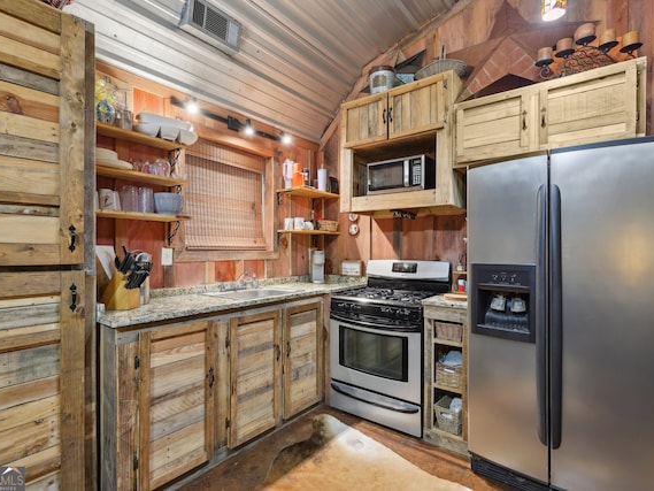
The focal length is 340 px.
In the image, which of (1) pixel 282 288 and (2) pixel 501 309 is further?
(1) pixel 282 288

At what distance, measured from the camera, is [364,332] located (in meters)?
2.67

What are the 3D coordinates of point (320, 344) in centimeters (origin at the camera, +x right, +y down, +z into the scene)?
(-6, 83, 286)

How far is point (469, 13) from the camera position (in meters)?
2.95

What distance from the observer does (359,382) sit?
8.81ft

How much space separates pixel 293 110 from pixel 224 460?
2922 millimetres

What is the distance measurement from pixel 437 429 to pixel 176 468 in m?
1.68

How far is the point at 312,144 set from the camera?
12.2 ft

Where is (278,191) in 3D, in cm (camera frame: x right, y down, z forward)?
(-47, -52, 328)

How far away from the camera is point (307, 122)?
11.5 feet

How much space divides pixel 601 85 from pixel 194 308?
2.67m

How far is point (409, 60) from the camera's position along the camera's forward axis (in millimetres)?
3086

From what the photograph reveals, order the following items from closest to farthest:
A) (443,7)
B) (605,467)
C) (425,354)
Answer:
1. (605,467)
2. (425,354)
3. (443,7)

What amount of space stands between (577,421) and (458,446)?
81cm

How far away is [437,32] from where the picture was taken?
10.2 feet

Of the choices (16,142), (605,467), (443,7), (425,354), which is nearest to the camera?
(16,142)

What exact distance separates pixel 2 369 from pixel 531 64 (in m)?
3.68

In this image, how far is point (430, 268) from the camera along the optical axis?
9.86ft

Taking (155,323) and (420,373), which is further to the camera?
(420,373)

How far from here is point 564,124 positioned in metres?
2.13

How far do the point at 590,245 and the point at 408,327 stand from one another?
117 centimetres

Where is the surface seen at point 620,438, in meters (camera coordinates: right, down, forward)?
(1.39, 0.92, 1.66)

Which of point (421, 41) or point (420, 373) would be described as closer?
point (420, 373)
